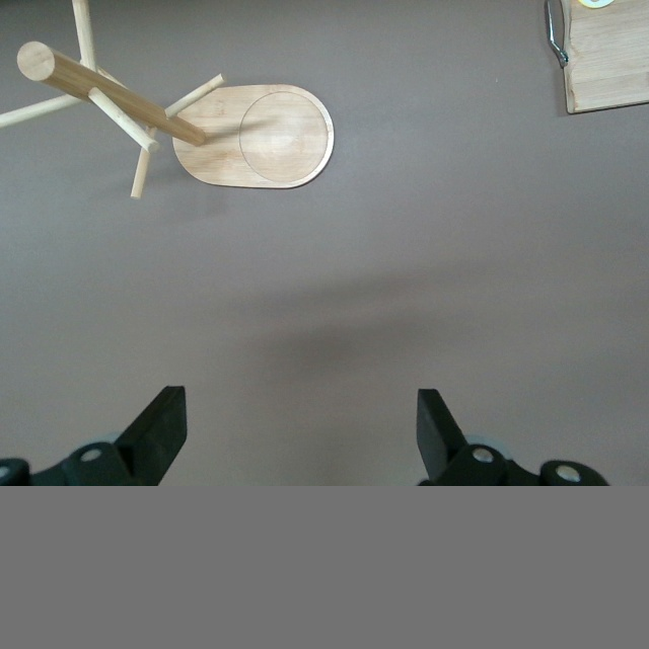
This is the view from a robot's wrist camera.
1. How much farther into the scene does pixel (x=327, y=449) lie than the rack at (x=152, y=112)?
~20.0 centimeters
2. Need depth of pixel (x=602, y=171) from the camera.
~52.7 centimeters
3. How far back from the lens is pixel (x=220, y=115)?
~52.6 centimeters
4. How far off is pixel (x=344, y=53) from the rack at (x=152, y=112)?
~26.9 centimeters
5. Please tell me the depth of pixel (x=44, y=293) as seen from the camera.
~57.1 centimeters
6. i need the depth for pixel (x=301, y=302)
~56.0 centimeters
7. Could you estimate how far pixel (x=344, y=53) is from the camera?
~52.1 centimeters
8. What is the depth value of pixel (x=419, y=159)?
~53.3 centimeters
